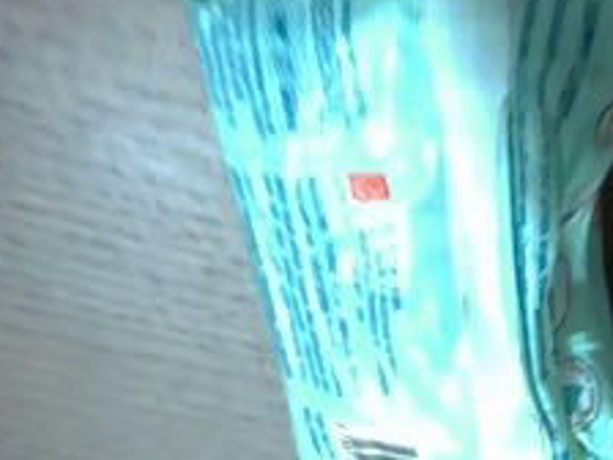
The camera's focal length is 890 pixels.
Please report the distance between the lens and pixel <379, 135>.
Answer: Looking through the camera, pixel <379, 135> is about 110 millimeters away.
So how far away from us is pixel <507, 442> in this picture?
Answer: Looking through the camera, pixel <507, 442> is about 136 millimeters away.
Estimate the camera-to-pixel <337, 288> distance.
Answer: In this image, the depth of pixel <337, 288> is roughly 129 millimeters.
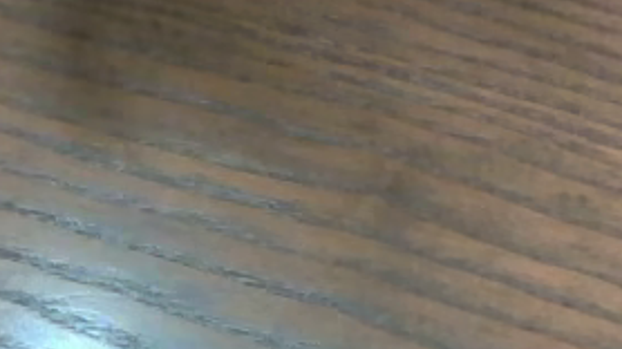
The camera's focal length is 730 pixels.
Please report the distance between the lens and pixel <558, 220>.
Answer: Looking through the camera, pixel <558, 220> is about 211 millimeters away.
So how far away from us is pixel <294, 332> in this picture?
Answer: Looking through the camera, pixel <294, 332> is about 203 millimeters away.
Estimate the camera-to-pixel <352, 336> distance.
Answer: In this image, the depth of pixel <352, 336> is roughly 206 millimeters.
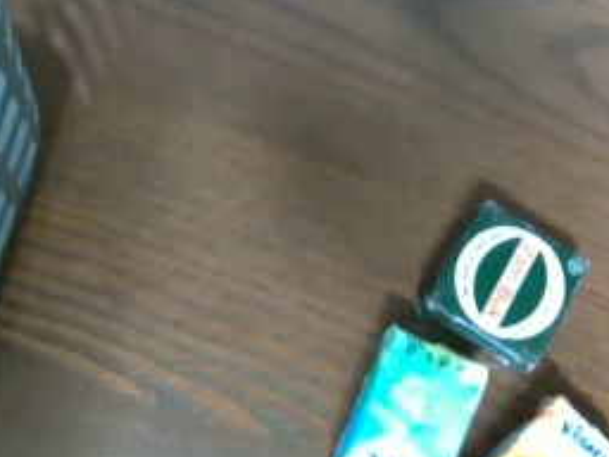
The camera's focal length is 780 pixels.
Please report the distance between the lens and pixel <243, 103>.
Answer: Looking through the camera, pixel <243, 103> is about 416 millimeters away.
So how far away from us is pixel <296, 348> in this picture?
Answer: Looking through the camera, pixel <296, 348> is about 385 millimeters away.
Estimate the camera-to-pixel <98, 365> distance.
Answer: In this image, the depth of pixel <98, 365> is roughly 377 millimeters.
